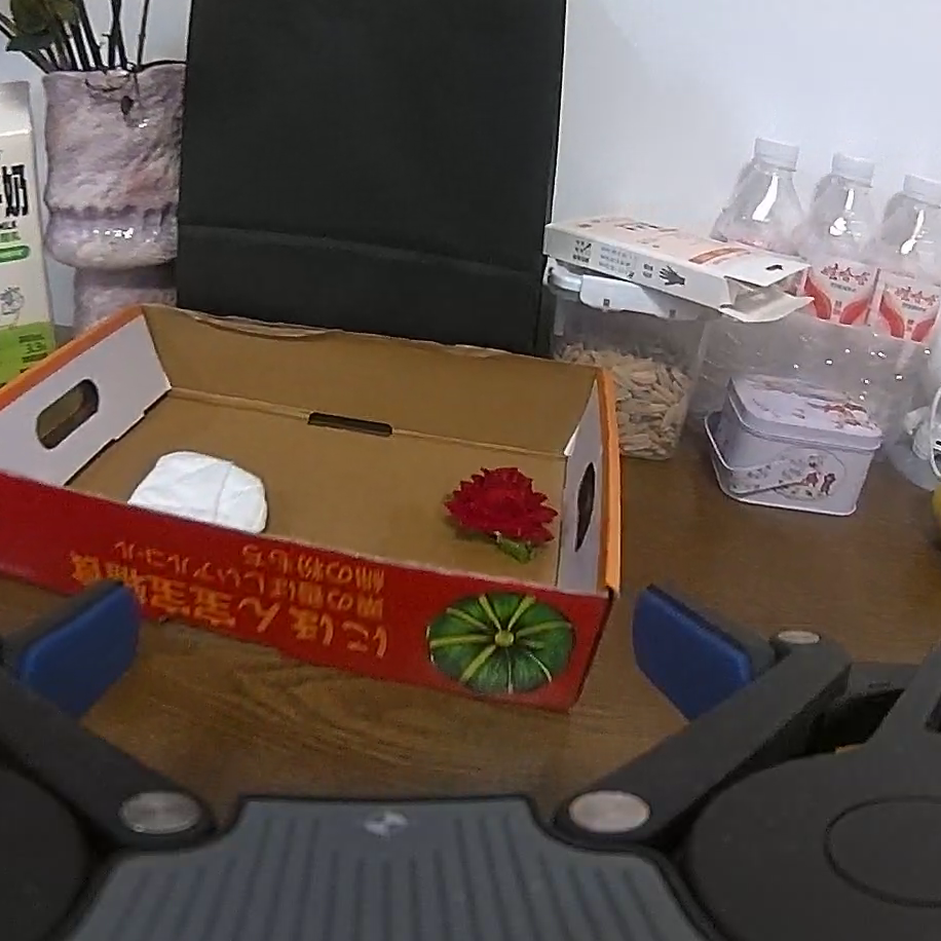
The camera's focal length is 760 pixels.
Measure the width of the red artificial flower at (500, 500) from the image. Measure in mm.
About 52mm
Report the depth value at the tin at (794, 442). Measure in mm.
About 433mm
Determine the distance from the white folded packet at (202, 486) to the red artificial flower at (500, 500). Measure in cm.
About 16.4cm
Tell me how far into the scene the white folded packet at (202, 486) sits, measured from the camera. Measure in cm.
About 41.7cm
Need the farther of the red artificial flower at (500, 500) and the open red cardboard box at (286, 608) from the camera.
The red artificial flower
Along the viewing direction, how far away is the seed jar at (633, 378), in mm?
About 476mm
